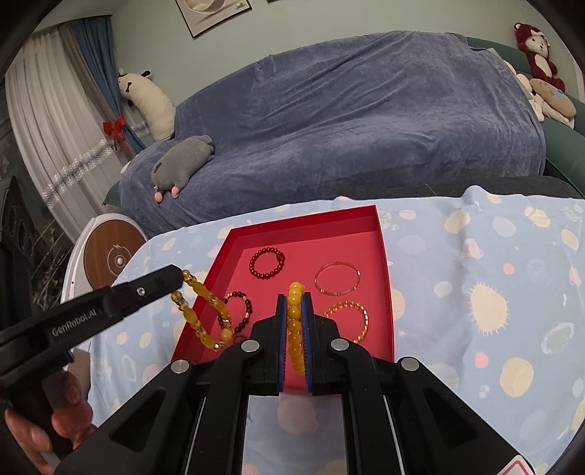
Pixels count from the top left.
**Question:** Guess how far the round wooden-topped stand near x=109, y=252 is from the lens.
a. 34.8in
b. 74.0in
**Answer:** a.

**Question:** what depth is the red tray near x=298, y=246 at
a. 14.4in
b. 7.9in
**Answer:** a.

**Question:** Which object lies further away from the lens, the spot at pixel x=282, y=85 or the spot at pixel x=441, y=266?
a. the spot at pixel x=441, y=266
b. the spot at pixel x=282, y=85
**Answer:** b.

